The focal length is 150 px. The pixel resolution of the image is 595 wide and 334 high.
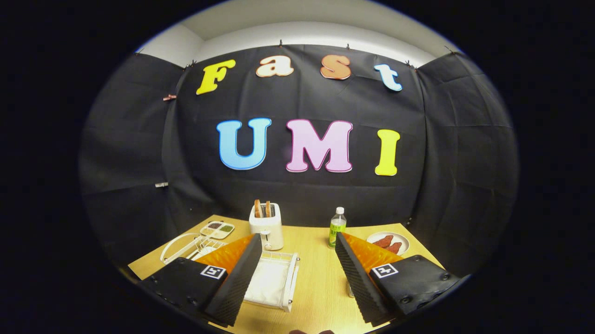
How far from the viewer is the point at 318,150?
0.759 meters

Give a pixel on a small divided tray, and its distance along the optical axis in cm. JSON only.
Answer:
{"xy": [217, 229], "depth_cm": 62.7}

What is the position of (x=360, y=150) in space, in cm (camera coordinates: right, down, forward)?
(31.5, -14.1, 77.0)

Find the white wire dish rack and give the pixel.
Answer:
[188, 246]

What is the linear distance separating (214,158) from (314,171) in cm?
56.4

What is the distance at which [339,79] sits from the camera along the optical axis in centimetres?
70.8

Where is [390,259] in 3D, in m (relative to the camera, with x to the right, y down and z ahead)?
(0.061, 0.069, 0.076)

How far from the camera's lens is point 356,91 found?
0.720 meters

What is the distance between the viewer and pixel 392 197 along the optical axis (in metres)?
0.823

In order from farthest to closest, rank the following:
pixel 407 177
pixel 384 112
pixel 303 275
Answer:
pixel 407 177 > pixel 384 112 > pixel 303 275

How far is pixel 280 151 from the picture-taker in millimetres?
760

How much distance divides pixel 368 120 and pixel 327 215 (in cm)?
66.1

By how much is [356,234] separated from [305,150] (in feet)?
1.805

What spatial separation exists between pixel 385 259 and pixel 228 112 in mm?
923

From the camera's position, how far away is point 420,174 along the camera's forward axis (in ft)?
2.670

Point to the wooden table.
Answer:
(320, 287)

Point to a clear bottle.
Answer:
(337,227)

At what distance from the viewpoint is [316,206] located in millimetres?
810

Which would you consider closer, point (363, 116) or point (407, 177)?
point (363, 116)

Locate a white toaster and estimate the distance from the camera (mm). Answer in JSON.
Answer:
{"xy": [266, 224], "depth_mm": 502}

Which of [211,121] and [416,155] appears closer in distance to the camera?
[211,121]

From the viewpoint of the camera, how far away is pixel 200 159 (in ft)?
2.492
